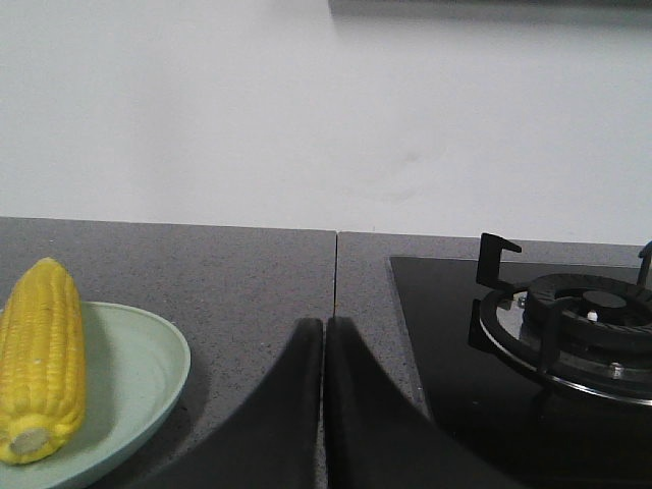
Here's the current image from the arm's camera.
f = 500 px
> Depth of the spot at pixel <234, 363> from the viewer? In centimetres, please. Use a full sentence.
The range from the camera to the spot at pixel <234, 363> is 37.0 centimetres.
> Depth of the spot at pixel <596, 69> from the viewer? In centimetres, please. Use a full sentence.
The range from the camera to the spot at pixel <596, 69> is 61.1 centimetres.
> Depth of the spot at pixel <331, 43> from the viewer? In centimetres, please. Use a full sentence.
The range from the camera to the spot at pixel <331, 43> is 60.3 centimetres.
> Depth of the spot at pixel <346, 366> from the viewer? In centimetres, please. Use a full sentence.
The range from the camera to the spot at pixel <346, 366> is 9.2 centimetres.
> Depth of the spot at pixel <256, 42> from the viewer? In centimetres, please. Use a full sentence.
The range from the camera to the spot at pixel <256, 42> is 60.4 centimetres.
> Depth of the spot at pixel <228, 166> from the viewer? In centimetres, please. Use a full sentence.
The range from the camera to the spot at pixel <228, 166> is 65.6 centimetres.
